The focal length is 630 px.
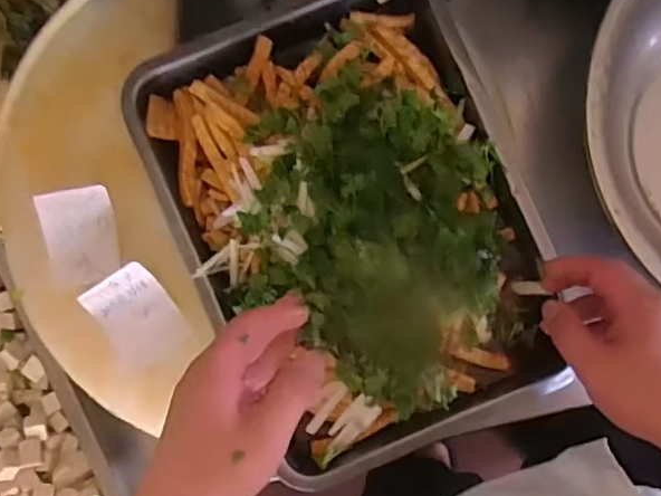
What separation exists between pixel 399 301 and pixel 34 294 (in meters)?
0.344

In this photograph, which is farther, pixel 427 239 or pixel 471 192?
pixel 471 192

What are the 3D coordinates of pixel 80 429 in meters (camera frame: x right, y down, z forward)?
(-0.240, 0.175, 0.614)

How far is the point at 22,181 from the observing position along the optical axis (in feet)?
1.963

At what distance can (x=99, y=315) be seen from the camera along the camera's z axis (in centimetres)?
58.4

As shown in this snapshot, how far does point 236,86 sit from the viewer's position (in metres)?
0.557

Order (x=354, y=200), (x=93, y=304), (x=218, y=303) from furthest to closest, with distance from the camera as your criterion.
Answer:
1. (x=93, y=304)
2. (x=218, y=303)
3. (x=354, y=200)

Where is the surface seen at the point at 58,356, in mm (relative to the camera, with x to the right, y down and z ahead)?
(-250, 101, 592)

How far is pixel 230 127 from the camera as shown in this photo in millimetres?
542

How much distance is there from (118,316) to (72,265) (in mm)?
64

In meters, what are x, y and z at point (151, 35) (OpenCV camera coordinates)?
(-0.161, -0.192, 0.596)

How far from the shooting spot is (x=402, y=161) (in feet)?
1.701

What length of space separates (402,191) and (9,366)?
0.420 m

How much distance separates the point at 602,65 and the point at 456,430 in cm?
32.6

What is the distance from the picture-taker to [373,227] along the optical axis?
465mm

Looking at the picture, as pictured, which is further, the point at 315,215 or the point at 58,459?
the point at 58,459

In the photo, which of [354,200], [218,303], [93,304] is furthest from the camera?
[93,304]

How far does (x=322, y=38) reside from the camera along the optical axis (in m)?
0.563

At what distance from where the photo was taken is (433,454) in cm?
123.9

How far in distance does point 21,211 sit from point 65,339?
4.81 inches

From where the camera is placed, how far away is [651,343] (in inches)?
14.95

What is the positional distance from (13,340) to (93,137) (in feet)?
0.705
